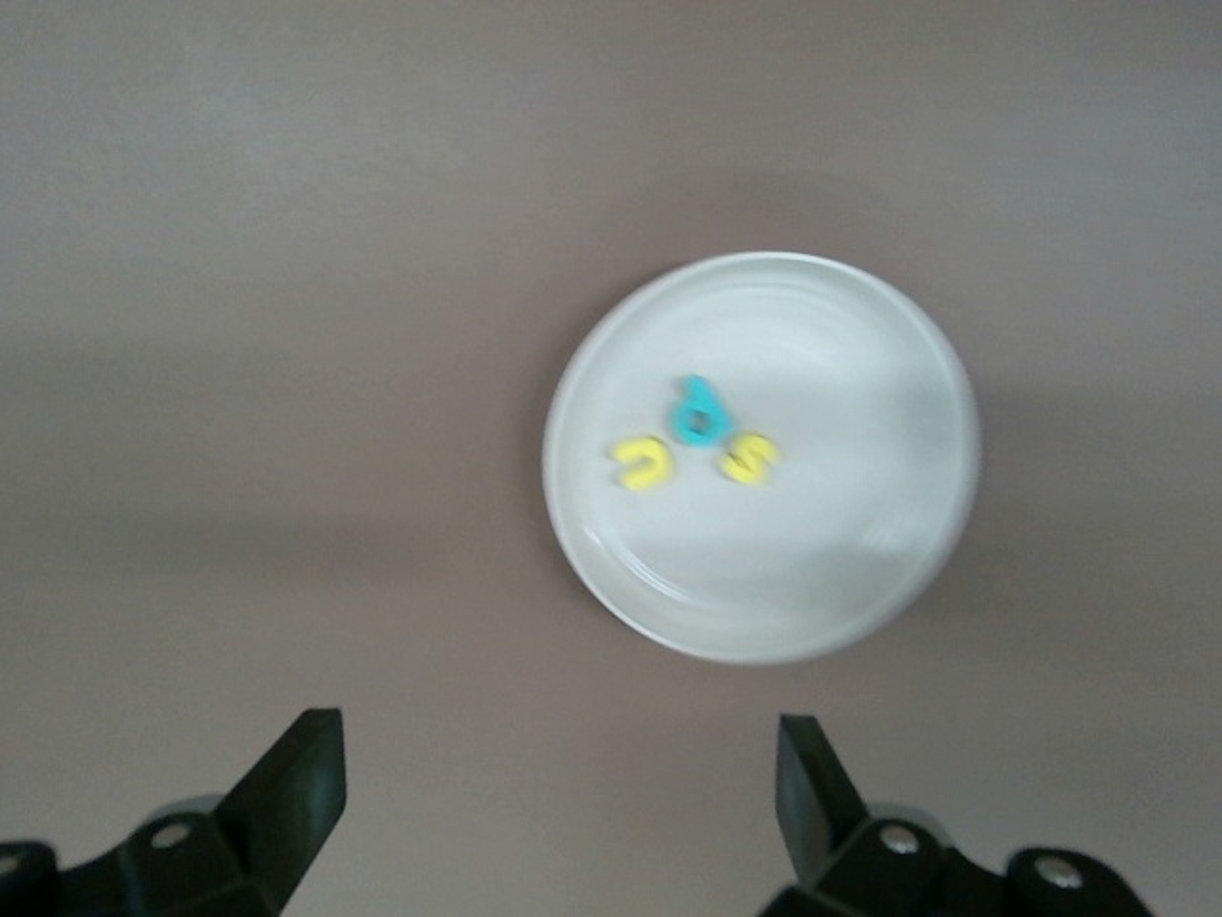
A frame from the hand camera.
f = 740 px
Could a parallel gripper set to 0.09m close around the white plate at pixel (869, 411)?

No

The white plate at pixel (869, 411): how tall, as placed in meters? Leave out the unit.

0.023

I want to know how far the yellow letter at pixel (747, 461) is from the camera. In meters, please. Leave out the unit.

0.356

